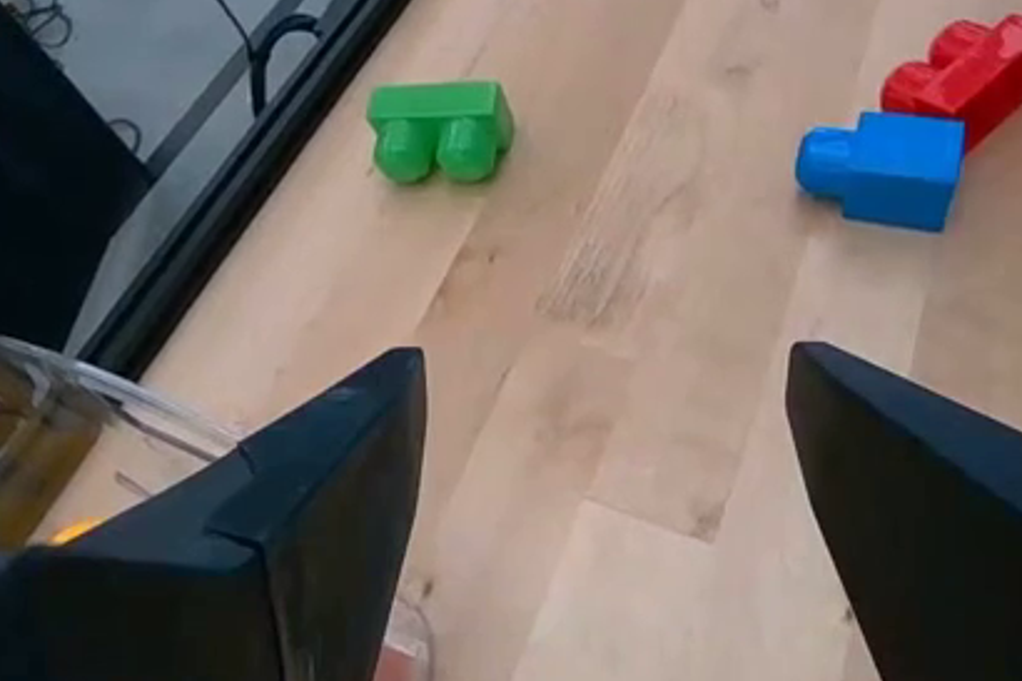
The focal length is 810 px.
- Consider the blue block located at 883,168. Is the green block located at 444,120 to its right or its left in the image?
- left
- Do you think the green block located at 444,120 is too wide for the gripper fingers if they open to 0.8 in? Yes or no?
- yes
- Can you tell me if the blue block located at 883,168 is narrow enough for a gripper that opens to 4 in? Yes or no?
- yes
